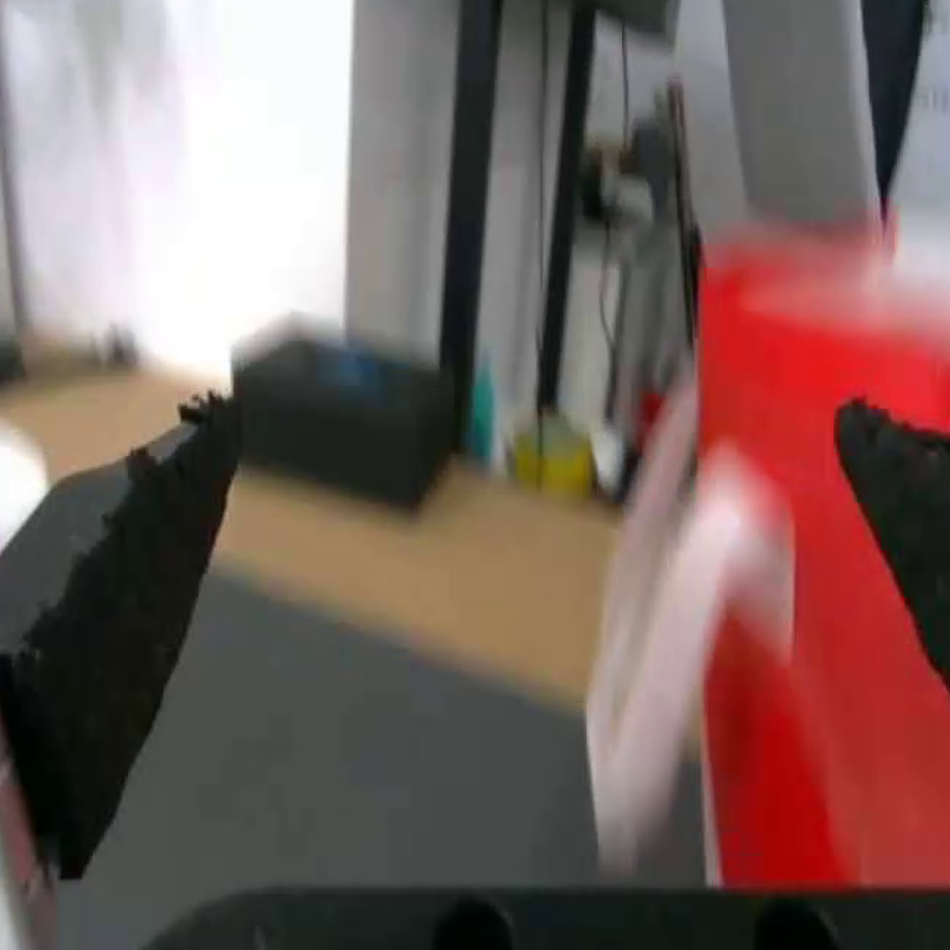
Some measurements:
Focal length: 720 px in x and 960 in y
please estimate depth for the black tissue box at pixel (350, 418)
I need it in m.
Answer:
The black tissue box at pixel (350, 418) sits about 0.687m away.
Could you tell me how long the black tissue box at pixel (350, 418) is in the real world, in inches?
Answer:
Around 8.6in, longest side.
